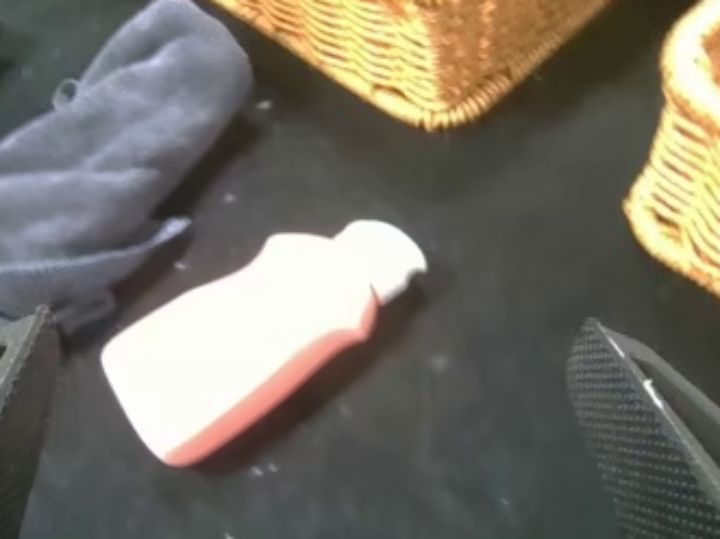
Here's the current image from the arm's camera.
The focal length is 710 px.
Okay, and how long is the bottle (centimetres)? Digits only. 11.5
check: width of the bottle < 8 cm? Yes
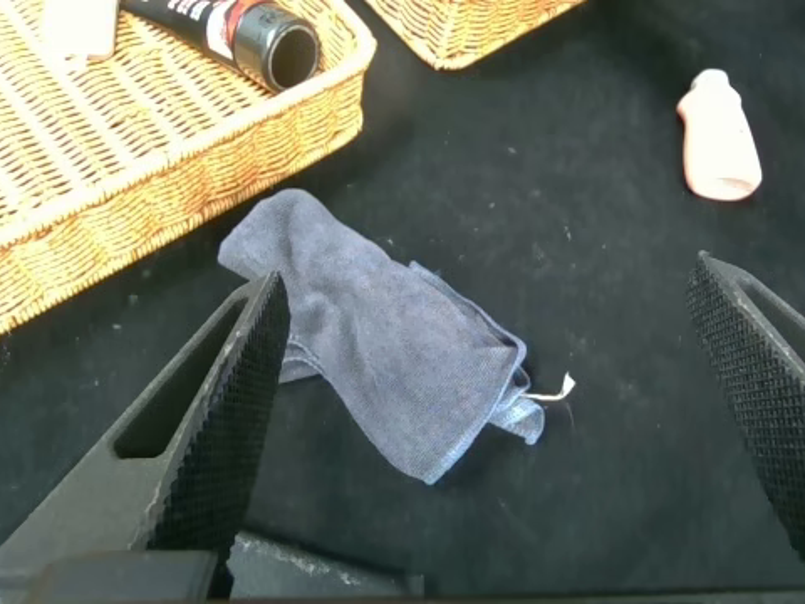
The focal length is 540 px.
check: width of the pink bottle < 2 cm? No
